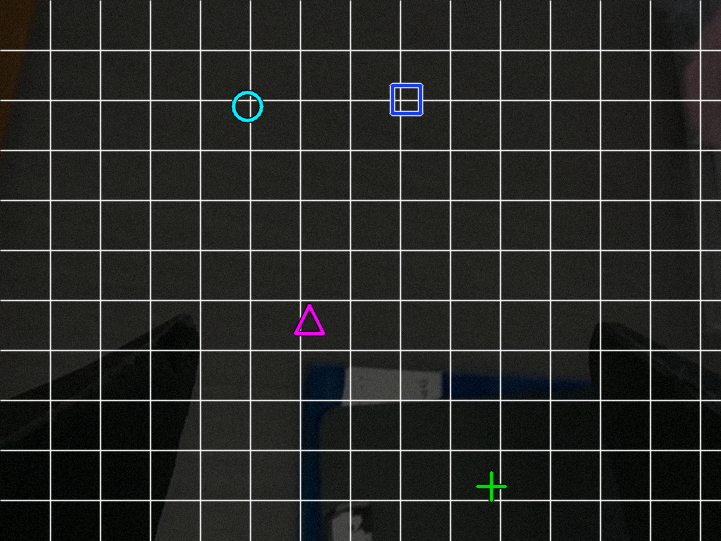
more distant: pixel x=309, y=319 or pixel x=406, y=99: pixel x=406, y=99
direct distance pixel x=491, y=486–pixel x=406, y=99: 12 in
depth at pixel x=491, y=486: 18 in
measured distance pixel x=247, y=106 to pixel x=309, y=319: 6 in
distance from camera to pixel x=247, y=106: 18 in
